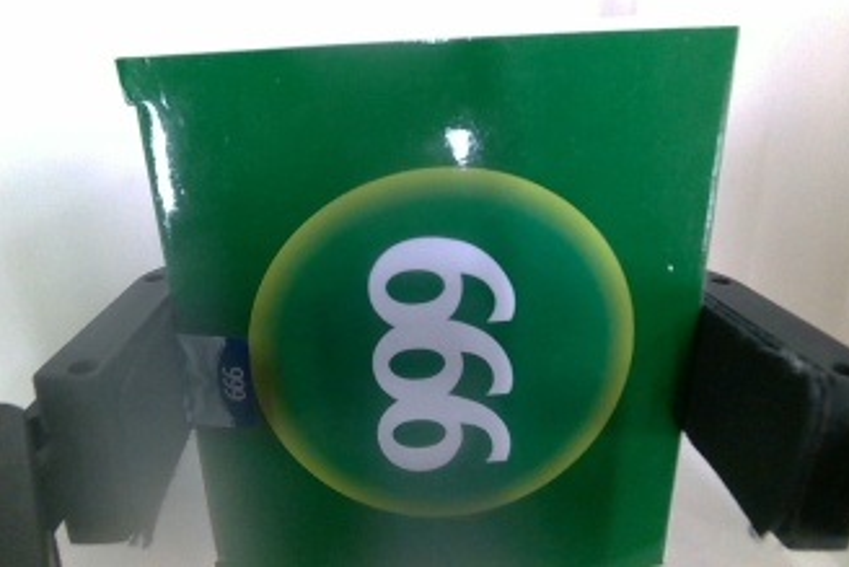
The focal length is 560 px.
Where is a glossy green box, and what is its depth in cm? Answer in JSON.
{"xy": [433, 200], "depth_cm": 7.1}
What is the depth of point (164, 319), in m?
0.08
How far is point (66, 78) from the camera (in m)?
0.19
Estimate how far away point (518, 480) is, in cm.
8.2
